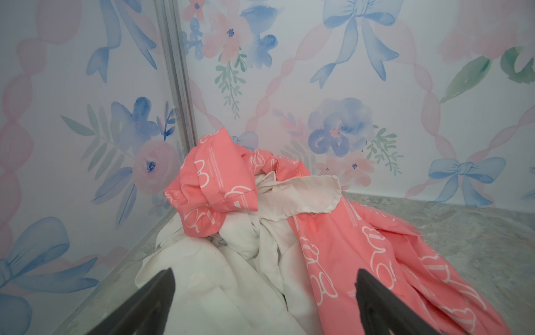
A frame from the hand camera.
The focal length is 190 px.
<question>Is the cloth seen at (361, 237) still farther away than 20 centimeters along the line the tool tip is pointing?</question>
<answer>nope</answer>
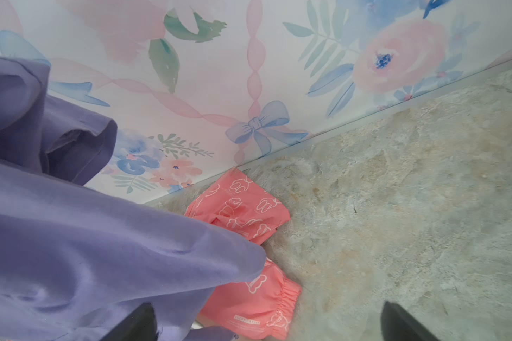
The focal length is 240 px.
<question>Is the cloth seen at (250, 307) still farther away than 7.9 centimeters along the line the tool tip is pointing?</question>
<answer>yep</answer>
